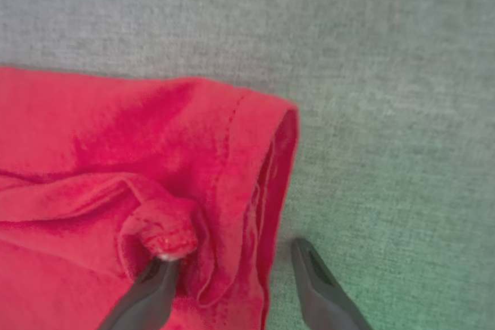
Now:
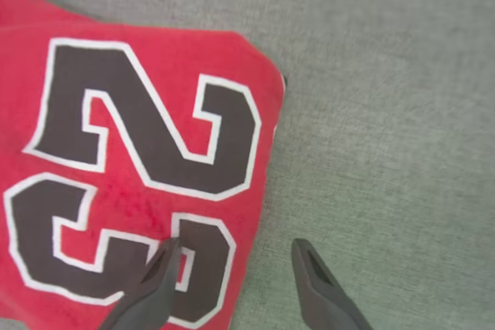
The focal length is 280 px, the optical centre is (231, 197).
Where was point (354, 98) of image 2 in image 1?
[247, 30]
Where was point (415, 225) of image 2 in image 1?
[354, 202]
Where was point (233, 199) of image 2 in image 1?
moved
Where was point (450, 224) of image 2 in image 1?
[406, 195]
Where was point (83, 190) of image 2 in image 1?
moved
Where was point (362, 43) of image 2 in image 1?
out of view
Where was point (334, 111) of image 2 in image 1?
[222, 53]
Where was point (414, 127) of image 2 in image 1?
[338, 58]
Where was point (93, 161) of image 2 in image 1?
moved
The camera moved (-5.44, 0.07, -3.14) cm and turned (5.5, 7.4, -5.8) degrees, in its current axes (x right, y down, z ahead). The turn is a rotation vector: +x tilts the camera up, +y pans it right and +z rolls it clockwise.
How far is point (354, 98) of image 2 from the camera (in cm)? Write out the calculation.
In image 1: (247, 30)
Lens distortion: small
Without the rotation = (247, 30) rotated by (-5.5, -7.4, 5.8) degrees = (226, 65)
Disparity in x = 226 - 354 = -128 px
Pixels from centre = 226 - 231 = -5 px
Depth = (focal length * move right - pixels from centre * move ahead) / disparity = (280 * (-5.44) - (-5) * (-3.14)) / (-128) = (-1523.2 - 15.7) / (-128) = -1538.9 / (-128) = 12.0 cm
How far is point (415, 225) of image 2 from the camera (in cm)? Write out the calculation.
In image 1: (354, 202)
Lens distortion: small
Without the rotation = (354, 202) rotated by (-5.5, -7.4, 5.8) degrees = (311, 238)
Disparity in x = 311 - 415 = -104 px
Pixels from centre = 311 - 231 = 80 px
Depth = (focal length * move right - pixels from centre * move ahead) / disparity = (280 * (-5.44) - 80 * (-3.14)) / (-104) = (-1523.2 - (-251.2)) / (-104) = -1272 / (-104) = 12.2 cm
